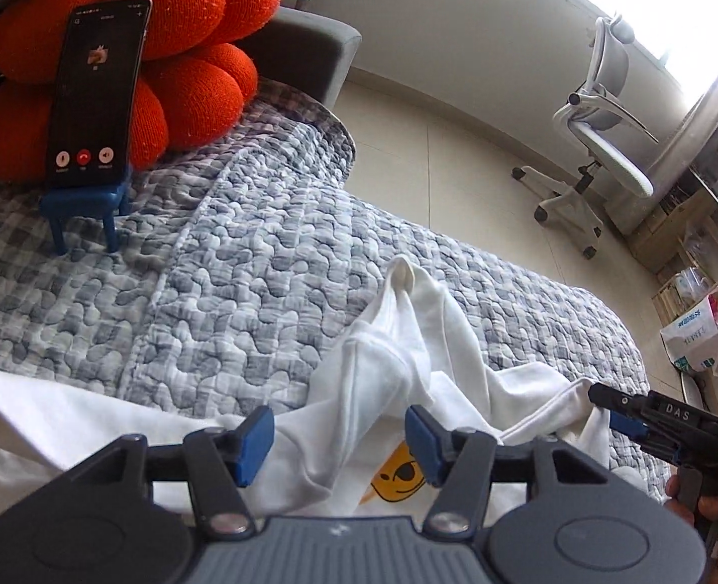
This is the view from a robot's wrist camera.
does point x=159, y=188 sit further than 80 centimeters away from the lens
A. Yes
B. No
B
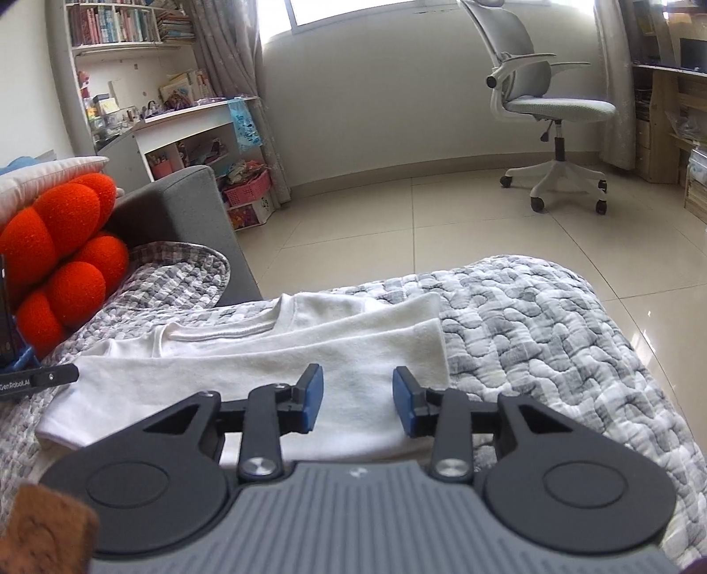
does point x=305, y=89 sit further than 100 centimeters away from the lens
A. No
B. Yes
B
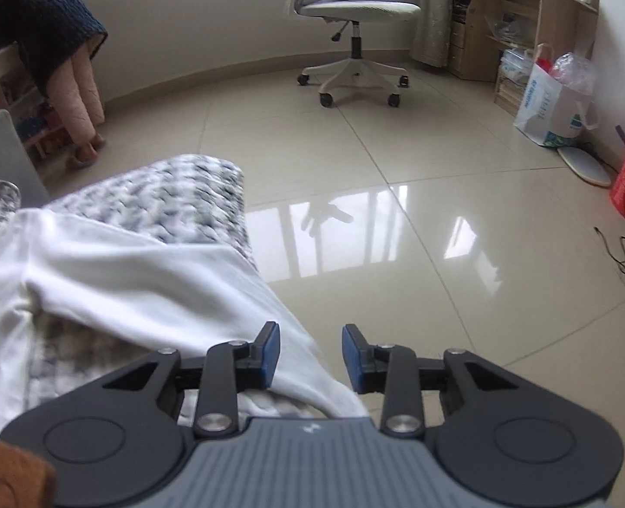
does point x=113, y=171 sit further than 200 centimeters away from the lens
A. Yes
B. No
B
